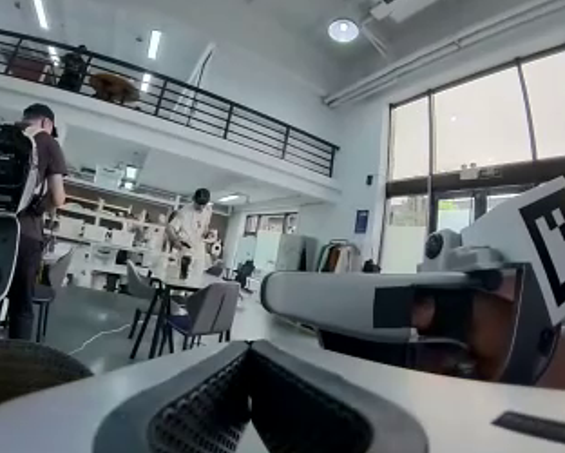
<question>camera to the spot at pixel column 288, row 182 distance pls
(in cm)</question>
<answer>Maybe 491.2 cm.</answer>
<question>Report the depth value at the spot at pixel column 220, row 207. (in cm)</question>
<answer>Its depth is about 670.9 cm.</answer>
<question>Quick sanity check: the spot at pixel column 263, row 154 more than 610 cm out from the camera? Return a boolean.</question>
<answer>false</answer>
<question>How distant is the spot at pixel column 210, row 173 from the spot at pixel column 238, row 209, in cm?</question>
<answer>The distance is about 195.7 cm.</answer>
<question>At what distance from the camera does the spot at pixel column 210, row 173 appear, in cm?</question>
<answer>Roughly 498.6 cm from the viewpoint.</answer>
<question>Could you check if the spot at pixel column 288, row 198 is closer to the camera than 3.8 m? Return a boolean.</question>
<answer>false</answer>
